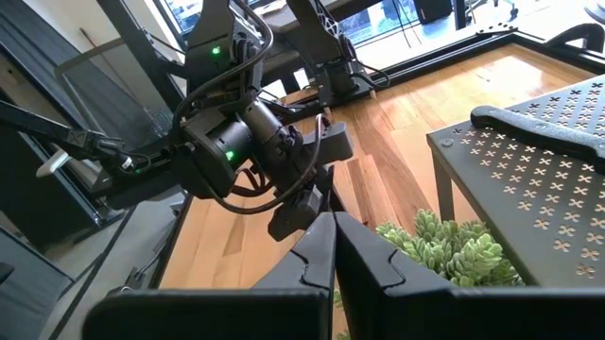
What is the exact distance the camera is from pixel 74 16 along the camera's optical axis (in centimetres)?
278.9

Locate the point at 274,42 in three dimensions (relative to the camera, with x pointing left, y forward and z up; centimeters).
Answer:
(11.7, 104.9, 44.0)

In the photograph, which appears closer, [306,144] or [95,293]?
[306,144]

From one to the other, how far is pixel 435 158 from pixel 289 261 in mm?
254

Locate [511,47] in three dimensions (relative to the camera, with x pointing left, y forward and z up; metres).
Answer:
(-0.417, 0.625, 0.252)

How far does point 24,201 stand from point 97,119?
3.901 ft

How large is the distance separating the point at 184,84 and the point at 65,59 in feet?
8.356

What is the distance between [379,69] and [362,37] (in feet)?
9.729

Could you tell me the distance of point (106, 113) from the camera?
1691 millimetres

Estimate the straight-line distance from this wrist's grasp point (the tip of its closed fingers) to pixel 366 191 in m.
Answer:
0.352

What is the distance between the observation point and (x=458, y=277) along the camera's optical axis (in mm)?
172

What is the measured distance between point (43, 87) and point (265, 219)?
2.463m

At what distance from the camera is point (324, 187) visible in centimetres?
35.4

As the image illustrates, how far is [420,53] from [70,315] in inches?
89.11

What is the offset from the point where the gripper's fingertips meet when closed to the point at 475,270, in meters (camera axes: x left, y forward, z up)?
(-0.081, 0.058, -0.037)

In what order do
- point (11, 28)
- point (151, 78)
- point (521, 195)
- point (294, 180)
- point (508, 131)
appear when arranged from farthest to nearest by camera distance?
point (11, 28) > point (151, 78) > point (294, 180) > point (508, 131) > point (521, 195)

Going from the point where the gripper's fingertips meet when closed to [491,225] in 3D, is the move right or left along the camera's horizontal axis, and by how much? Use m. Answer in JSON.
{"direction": "right", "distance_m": 0.102}

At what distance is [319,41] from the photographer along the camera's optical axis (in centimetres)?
60.3

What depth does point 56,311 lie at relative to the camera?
1.858m

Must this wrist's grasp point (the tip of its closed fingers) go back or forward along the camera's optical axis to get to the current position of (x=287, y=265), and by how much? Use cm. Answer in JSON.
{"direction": "back", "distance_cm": 4.3}

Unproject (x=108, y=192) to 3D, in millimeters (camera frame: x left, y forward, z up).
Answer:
(984, 1492, -108)

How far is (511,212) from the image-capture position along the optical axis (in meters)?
0.188

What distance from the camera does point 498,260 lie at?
16.3 centimetres

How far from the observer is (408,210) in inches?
15.63

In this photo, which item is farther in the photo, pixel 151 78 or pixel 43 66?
pixel 43 66

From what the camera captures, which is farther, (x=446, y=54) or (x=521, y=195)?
(x=446, y=54)

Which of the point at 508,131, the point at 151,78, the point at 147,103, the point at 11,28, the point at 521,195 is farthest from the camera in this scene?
the point at 11,28
